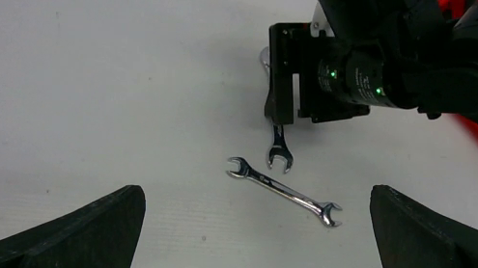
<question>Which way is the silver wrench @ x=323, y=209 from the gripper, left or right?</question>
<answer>Looks like right.</answer>
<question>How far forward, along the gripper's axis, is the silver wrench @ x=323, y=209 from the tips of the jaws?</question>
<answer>The silver wrench @ x=323, y=209 is 14.1 centimeters ahead.</answer>
